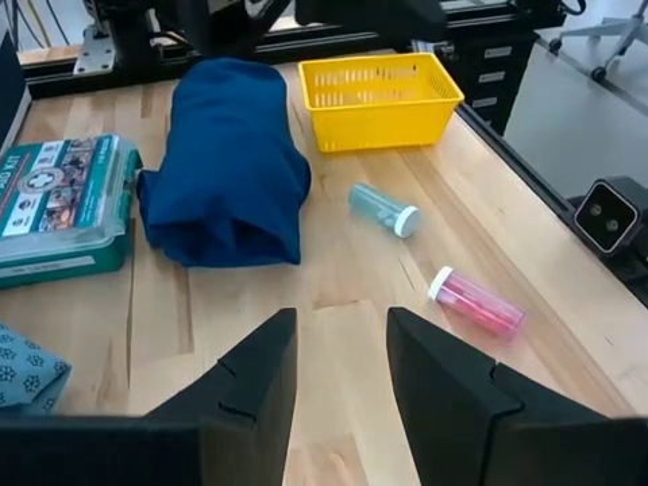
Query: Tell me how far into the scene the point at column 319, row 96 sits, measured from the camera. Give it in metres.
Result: about 0.502 m
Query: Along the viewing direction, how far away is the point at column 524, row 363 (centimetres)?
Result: about 29.0 cm
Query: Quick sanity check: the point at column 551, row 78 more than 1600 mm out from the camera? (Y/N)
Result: Y
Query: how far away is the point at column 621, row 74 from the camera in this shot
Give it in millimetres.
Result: about 2365 mm
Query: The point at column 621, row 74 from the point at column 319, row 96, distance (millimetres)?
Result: about 2542 mm
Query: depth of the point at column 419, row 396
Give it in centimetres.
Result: about 8.5 cm
